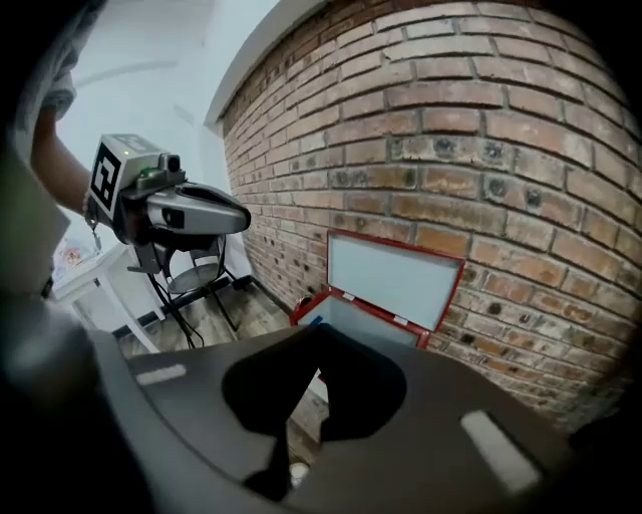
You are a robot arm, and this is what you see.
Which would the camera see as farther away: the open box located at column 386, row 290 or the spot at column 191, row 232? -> the open box located at column 386, row 290
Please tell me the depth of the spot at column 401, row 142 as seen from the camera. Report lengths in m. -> approx. 0.257 metres
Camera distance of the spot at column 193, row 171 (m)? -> approx. 0.848 metres
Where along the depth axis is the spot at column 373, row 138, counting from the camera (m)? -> approx. 0.292 metres
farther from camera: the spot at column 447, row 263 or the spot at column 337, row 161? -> the spot at column 337, row 161
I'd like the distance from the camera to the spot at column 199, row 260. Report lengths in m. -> approx. 1.028 metres
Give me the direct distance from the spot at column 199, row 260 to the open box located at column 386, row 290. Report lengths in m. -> approx. 1.335 metres
